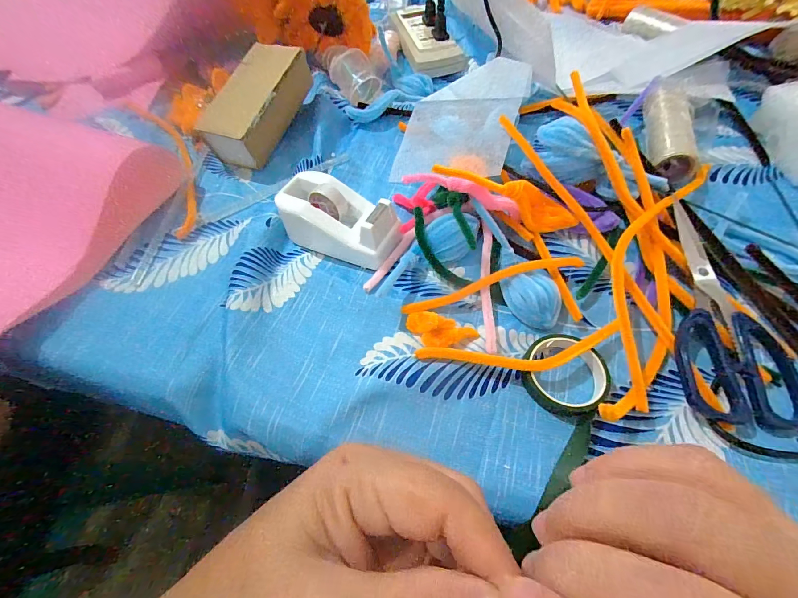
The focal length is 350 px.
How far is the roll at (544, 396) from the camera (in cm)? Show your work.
Opposite edges: (521, 377), (611, 377)
Physical size: about 6.0 cm
Size in pixels = 611 - 521 = 90 px
Depth = focal length * physical size / size in pixels = 350 * 6.0 / 90 = 23.3 cm
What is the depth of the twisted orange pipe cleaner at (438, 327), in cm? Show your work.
Opposite edges: (408, 315), (473, 340)
Physical size: about 5.1 cm
Size in pixels = sqrt((473 - 408)^2 + (340 - 315)^2) = 70 px
Depth = focal length * physical size / size in pixels = 350 * 5.1 / 70 = 25.5 cm
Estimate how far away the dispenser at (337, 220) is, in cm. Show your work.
Opposite edges: (276, 194), (396, 246)
Physical size: about 11.2 cm
Size in pixels = sqrt((396 - 276)^2 + (246 - 194)^2) = 131 px
Depth = focal length * physical size / size in pixels = 350 * 11.2 / 131 = 29.9 cm
